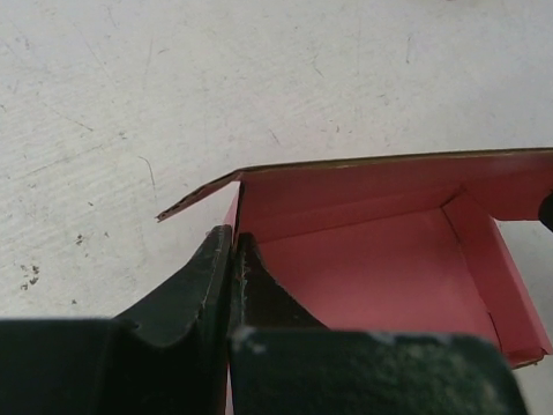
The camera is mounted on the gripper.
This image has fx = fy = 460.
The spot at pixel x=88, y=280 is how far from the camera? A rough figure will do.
200mm
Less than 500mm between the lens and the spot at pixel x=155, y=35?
Yes
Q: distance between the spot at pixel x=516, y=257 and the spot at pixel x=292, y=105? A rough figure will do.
141mm
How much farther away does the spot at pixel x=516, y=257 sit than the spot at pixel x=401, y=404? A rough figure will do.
208mm
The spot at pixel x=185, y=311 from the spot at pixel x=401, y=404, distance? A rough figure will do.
56mm
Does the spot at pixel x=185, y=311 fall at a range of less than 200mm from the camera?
Yes
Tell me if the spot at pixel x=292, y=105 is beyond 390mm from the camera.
No
